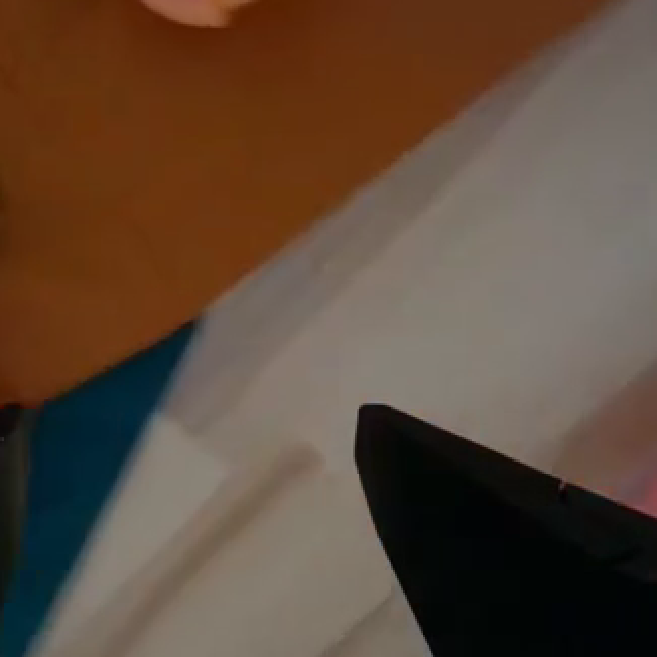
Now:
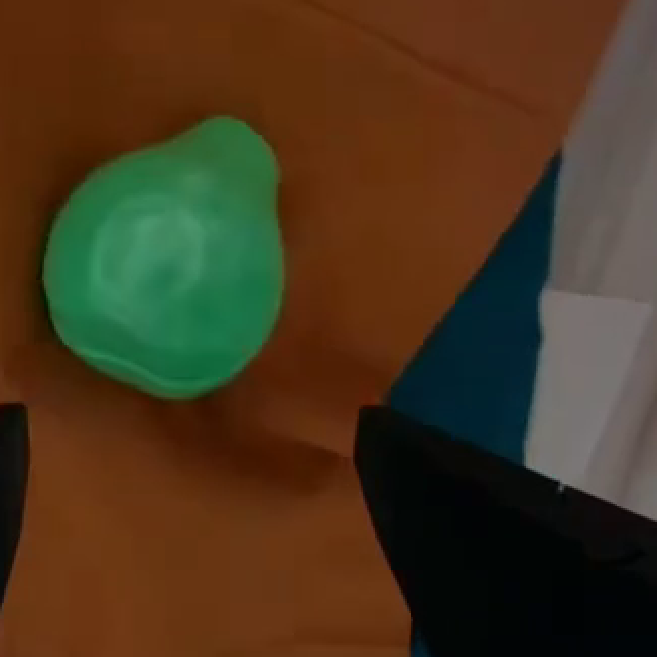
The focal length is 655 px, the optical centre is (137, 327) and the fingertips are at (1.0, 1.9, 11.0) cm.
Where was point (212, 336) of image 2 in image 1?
out of view
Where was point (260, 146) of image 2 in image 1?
out of view
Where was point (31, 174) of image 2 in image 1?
out of view
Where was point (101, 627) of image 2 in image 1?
out of view
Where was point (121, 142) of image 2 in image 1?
out of view
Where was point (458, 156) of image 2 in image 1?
[121, 284]
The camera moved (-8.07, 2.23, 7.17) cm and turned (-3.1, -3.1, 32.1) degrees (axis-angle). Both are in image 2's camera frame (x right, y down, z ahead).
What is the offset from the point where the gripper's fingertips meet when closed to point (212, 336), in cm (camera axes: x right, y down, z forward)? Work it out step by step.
Match in image 1: out of view, so can't triangulate
Depth by eye ~ 12.9 cm
Right of the camera = (x - centre x) * depth / focal length = (212 - 137) * 12.9 / 655 = 1.5 cm
Down from the camera = (y - centre y) * depth / focal length = (336 - 327) * 12.9 / 655 = 0.2 cm
Offset = (right, down, depth) - fingertips = (1.5, 0.2, 12.9) - (1.0, 1.9, 11.0) = (0.5, -1.7, 1.9) cm
Would the fingertips close on that exact spot? no
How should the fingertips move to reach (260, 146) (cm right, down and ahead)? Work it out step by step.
Match in image 1: out of view, so can't triangulate
Depth by eye ~ 14.5 cm
Right of the camera = (x - centre x) * depth / focal length = (260 - 137) * 14.5 / 655 = 2.7 cm
Down from the camera = (y - centre y) * depth / focal length = (146 - 327) * 14.5 / 655 = -4.0 cm
Offset = (right, down, depth) - fingertips = (2.7, -4.0, 14.5) - (1.0, 1.9, 11.0) = (1.7, -5.9, 3.5) cm
Would the fingertips close on that exact spot? no
